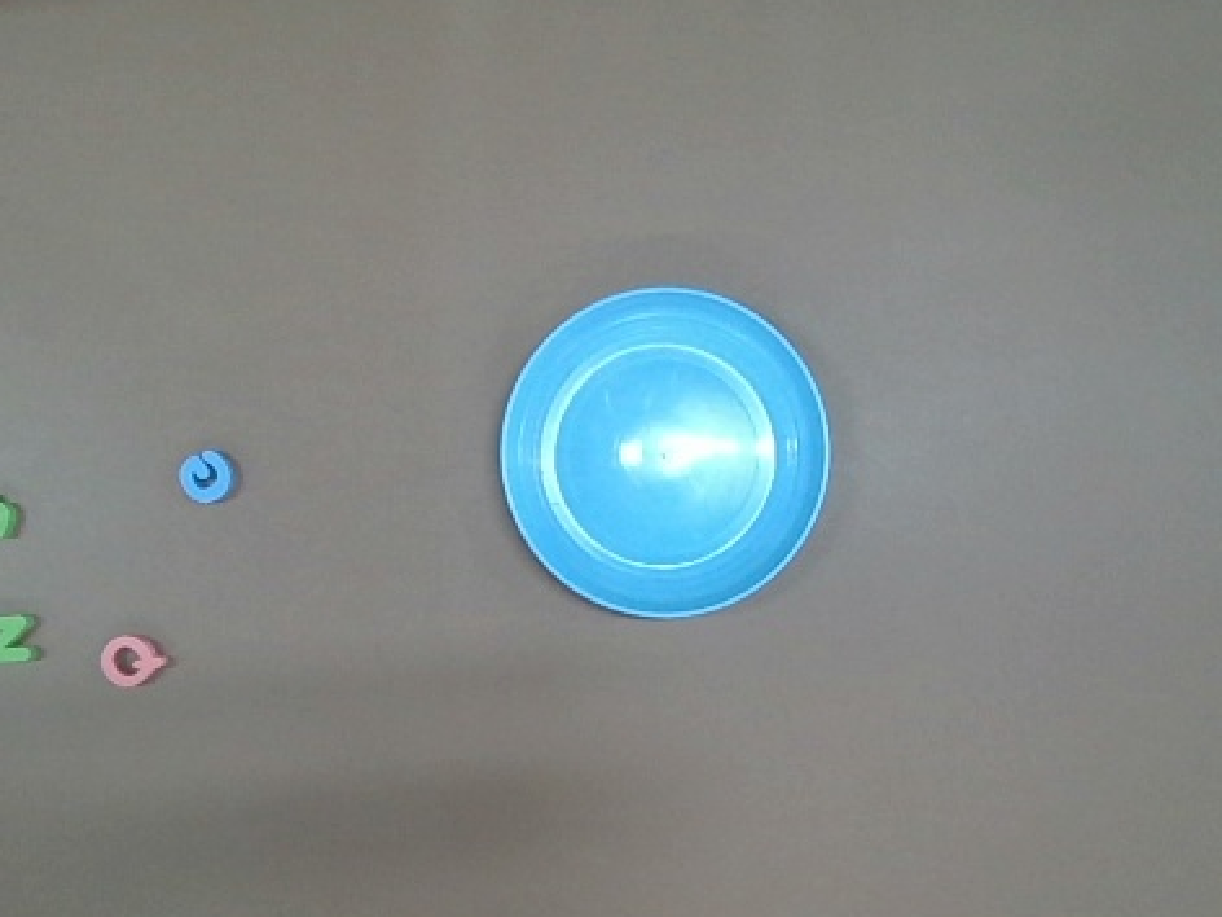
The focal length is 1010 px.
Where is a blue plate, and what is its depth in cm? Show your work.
Pixel: (664, 436)
Endpoints: (666, 288), (666, 615)
Apparent size = 615 − 288 = 327 px
Real size ≈ 19.6 cm
Depth = focal length × real size ÷ apparent size = 1010 × 19.6 ÷ 327 = 60.5 cm
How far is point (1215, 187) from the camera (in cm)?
61.6
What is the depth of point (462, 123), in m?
0.62
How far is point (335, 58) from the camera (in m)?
0.61
